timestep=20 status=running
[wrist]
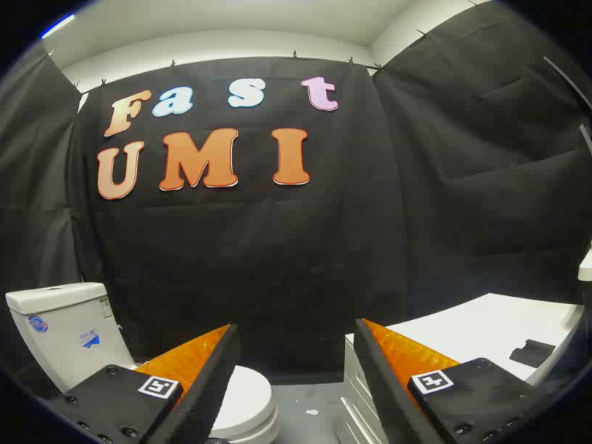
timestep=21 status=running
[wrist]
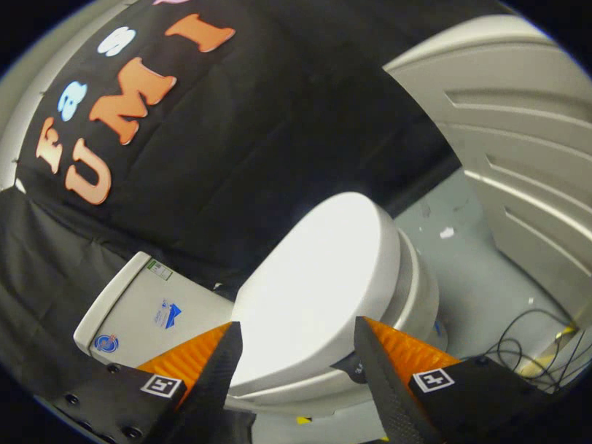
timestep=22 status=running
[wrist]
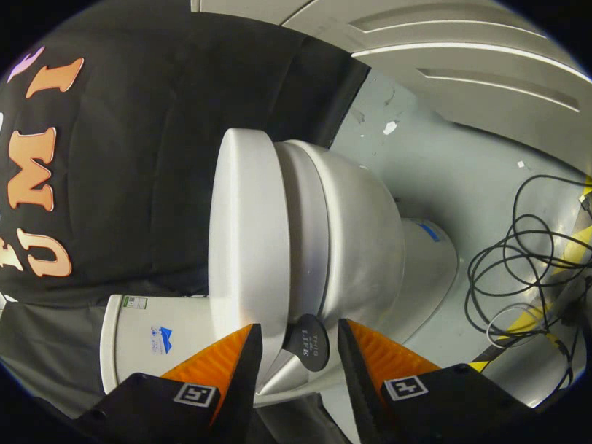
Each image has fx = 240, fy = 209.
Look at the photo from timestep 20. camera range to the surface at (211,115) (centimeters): 116
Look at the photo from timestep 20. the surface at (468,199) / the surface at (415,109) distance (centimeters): 68
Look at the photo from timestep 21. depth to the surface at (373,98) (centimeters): 85
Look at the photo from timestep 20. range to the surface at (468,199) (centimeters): 90
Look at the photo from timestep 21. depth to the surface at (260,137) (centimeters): 93
